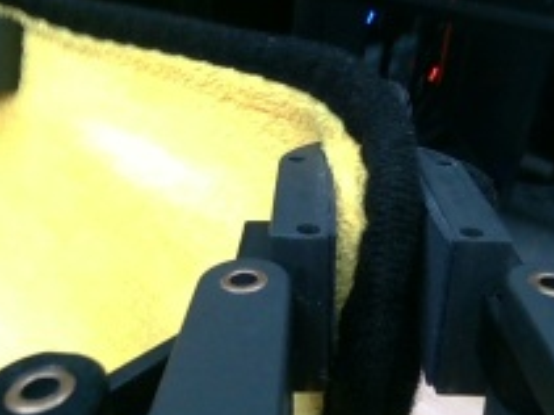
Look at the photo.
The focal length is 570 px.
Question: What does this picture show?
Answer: A dark robotic gripper has its two jaws on either side of the thick black edge of a yellow fabric item, with a dark background behind.

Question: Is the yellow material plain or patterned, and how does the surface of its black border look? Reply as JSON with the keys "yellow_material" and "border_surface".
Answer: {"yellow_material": "plain", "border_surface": "fuzzy"}

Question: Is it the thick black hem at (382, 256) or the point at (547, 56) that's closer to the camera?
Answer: the thick black hem at (382, 256)

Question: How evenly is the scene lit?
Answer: The lighting is uneven, with a bright glare on the left and deep shadow in the background.

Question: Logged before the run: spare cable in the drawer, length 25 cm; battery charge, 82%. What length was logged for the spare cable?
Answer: The spare cable's logged length was 25 cm.

